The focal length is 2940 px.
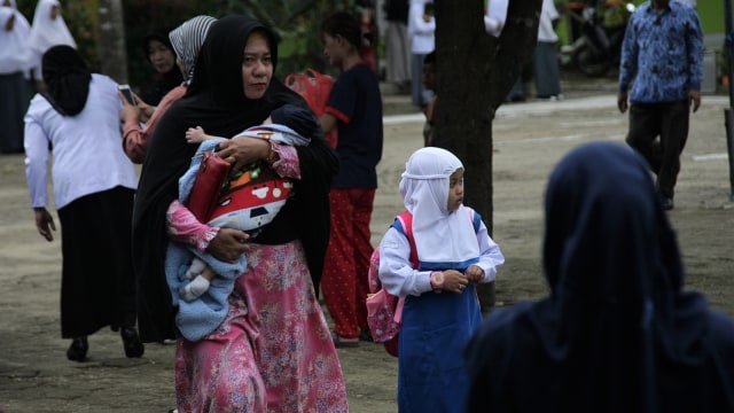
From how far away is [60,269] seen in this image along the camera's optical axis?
874 inches

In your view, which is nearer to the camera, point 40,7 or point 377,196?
point 377,196

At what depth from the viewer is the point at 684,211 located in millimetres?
23746

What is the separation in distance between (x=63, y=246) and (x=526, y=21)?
291 cm

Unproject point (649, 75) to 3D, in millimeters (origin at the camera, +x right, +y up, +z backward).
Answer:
(2253, 1046, -23427)

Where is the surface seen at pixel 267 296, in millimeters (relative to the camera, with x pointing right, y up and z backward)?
(-353, -320, -10454)

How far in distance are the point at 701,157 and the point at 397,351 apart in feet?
61.4

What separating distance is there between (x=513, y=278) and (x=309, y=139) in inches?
341

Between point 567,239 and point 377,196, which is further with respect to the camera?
point 377,196

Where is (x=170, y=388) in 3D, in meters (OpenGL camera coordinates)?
(-0.99, -0.92, -14.81)

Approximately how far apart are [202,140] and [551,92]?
32773 millimetres

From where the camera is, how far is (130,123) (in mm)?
14414

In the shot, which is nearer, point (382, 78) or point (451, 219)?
point (451, 219)

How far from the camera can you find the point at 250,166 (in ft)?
34.6

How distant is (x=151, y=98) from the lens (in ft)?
49.9

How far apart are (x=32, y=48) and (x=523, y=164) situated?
966 centimetres

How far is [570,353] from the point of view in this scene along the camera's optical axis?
195 inches

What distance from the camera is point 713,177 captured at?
89.4 feet

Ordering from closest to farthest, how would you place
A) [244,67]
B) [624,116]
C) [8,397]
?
[244,67], [8,397], [624,116]

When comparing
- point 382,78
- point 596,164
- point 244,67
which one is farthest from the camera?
point 382,78

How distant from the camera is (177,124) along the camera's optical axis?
1045cm

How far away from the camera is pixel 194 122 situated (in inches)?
413

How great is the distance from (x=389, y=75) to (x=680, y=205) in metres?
22.2
